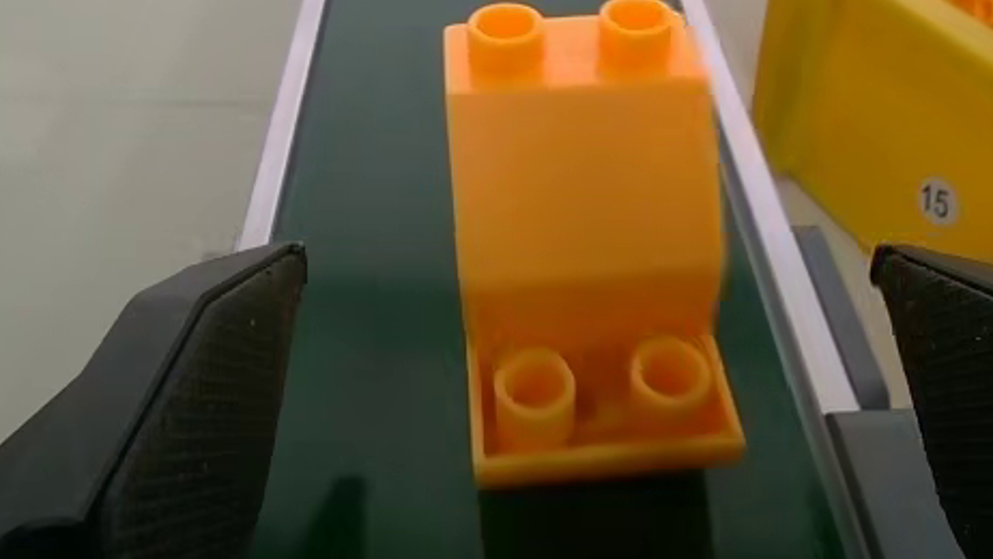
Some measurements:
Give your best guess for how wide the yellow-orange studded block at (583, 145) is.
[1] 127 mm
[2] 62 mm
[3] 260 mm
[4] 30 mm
[4]
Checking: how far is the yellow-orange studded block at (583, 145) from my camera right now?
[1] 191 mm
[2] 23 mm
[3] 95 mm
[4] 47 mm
[3]
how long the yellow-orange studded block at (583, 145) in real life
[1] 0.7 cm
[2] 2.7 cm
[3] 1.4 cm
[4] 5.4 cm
[4]
